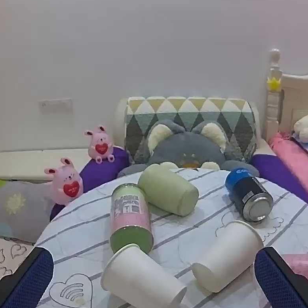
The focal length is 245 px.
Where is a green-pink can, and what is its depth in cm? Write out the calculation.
Location: (132, 217)
Edge pixels: (110, 217), (150, 218)
Size in the image = sqrt((150 - 110)^2 + (218 - 217)^2) = 40 px
Physical size ≈ 6.3 cm
Depth = focal length * physical size / size in the image = 245 * 6.3 / 40 = 38.6 cm
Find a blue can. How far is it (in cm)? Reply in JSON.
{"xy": [249, 196], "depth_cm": 41.5}
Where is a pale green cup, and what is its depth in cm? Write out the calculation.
Location: (168, 194)
Edge pixels: (141, 175), (195, 205)
Size in the image = sqrt((195 - 141)^2 + (205 - 175)^2) = 62 px
Physical size ≈ 12.0 cm
Depth = focal length * physical size / size in the image = 245 * 12.0 / 62 = 47.4 cm
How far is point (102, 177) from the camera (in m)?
0.959
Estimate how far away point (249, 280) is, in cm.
30.7
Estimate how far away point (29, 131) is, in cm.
151.6
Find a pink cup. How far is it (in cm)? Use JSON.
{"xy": [304, 265], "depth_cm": 25.0}
